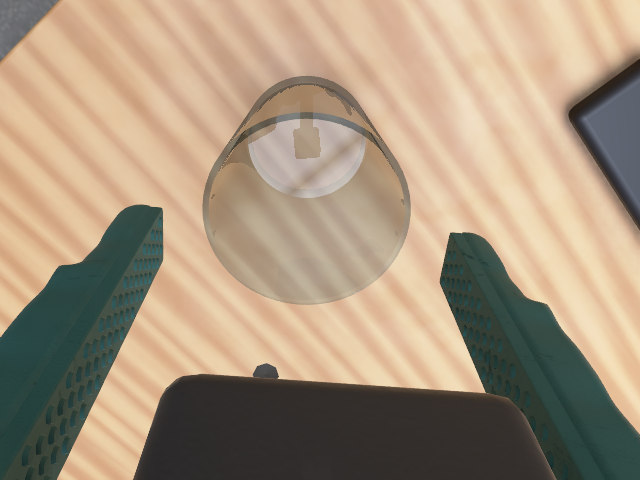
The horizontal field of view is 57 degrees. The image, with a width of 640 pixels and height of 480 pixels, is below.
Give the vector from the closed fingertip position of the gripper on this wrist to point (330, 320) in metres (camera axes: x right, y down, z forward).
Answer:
(0.010, 0.043, 0.152)

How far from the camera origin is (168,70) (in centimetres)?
26.3

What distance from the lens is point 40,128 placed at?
10.73 inches

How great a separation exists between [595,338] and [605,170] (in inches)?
4.16

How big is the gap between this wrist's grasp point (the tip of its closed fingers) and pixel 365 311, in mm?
158

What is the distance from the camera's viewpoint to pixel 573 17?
0.256 m

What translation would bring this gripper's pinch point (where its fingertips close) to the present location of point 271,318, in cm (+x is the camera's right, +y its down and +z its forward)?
(-2.2, 4.1, 15.1)

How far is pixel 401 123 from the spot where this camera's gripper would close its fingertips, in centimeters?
12.8

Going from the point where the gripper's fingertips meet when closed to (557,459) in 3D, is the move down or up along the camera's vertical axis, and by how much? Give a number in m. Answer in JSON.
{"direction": "down", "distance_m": 0.034}

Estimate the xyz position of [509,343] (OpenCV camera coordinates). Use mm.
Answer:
(38, 21, 118)

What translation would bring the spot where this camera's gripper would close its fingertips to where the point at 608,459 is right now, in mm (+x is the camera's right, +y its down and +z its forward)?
(48, 32, -79)

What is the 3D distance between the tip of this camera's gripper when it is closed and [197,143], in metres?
0.130

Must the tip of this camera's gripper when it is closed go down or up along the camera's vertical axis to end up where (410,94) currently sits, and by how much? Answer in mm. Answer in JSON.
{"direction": "up", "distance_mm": 69}

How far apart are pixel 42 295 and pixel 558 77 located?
23.9 cm

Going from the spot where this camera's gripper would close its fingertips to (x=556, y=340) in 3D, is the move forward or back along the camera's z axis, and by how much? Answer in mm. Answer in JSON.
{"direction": "back", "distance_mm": 49}

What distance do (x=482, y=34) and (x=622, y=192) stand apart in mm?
102

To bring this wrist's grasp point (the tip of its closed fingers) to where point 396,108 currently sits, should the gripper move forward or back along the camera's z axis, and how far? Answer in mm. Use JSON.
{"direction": "forward", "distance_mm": 103}

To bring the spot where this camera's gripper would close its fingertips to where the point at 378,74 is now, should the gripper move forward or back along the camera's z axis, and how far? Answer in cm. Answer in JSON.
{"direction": "forward", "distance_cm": 9.7}

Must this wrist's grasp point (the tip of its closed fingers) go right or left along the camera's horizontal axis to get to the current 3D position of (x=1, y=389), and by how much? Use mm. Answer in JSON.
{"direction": "left", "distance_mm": 45}

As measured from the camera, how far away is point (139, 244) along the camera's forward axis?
140 millimetres
